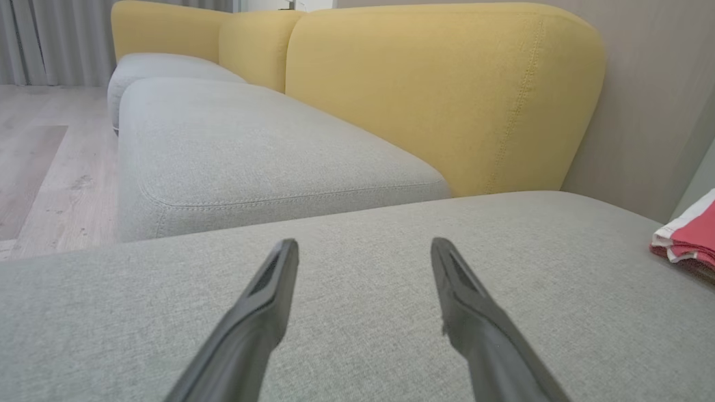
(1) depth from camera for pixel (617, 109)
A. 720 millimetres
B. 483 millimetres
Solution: A
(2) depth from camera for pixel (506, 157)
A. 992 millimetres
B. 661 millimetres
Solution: B
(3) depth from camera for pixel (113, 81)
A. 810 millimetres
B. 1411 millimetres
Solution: B
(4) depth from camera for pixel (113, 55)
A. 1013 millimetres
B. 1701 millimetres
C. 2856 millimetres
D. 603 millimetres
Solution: C
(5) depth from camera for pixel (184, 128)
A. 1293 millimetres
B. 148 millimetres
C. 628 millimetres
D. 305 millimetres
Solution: C
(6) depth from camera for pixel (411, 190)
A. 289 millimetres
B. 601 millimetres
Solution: B
